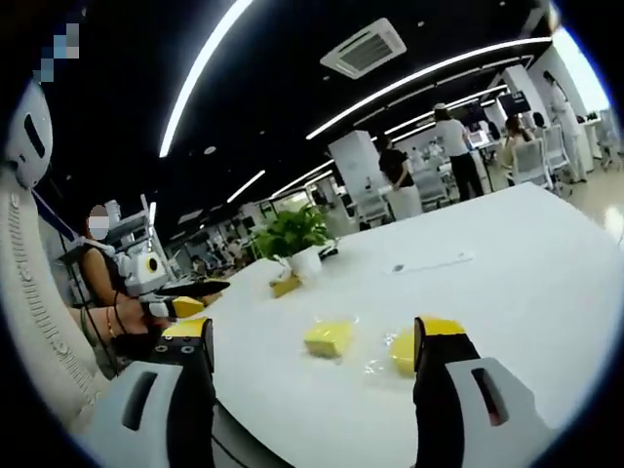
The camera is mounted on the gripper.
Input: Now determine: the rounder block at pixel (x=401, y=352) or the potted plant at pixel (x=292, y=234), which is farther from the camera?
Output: The potted plant.
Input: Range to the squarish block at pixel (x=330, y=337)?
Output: 1.2 ft.
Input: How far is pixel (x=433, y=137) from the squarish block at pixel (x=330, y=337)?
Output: 21.2 ft.
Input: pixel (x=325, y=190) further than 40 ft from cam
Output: No.
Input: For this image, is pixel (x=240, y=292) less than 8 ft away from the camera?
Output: Yes.
